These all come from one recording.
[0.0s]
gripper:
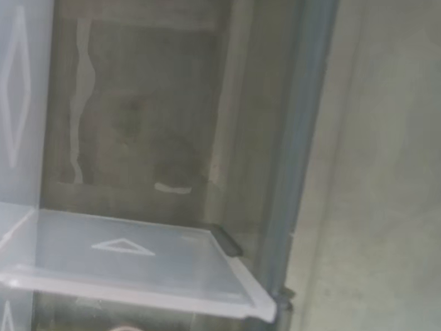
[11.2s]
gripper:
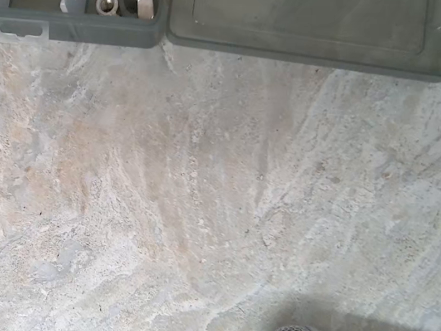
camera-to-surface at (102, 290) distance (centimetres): 27
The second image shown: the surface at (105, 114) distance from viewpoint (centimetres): 29
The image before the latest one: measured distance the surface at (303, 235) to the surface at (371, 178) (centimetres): 3
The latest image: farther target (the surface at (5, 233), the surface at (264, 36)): surface at (264, 36)
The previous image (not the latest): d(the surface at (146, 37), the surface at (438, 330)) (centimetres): 14
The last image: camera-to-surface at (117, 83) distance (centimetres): 29
